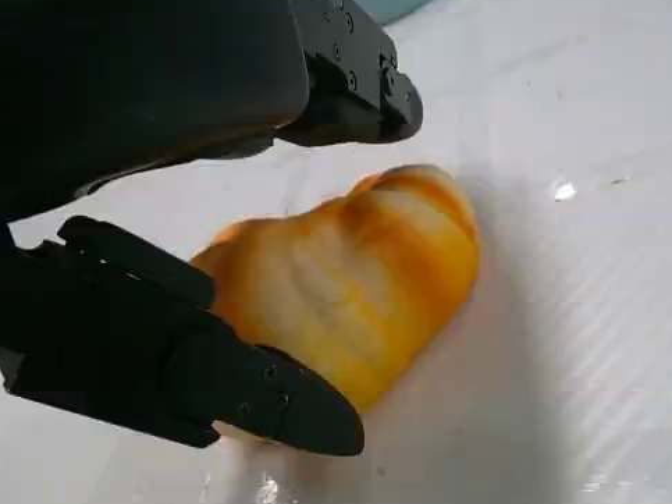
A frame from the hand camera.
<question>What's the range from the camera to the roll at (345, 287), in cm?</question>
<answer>14.8</answer>
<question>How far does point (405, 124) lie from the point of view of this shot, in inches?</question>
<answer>6.1</answer>
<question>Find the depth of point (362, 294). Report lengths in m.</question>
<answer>0.148</answer>
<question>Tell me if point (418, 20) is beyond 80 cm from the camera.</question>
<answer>no</answer>
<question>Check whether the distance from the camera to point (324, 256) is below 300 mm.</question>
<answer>yes</answer>
